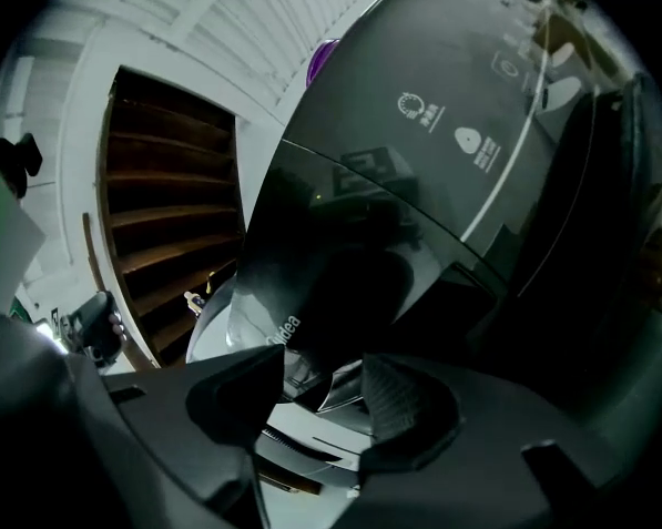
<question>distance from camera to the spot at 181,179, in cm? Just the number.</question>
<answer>94.4</answer>
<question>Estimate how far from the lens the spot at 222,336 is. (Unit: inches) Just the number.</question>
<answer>13.9</answer>
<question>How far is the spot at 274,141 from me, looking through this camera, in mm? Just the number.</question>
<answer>1415</answer>
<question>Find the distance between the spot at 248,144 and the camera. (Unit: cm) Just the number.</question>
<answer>143.9</answer>
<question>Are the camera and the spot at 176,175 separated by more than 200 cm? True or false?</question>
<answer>False</answer>
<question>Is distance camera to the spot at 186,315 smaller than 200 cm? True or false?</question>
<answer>True</answer>
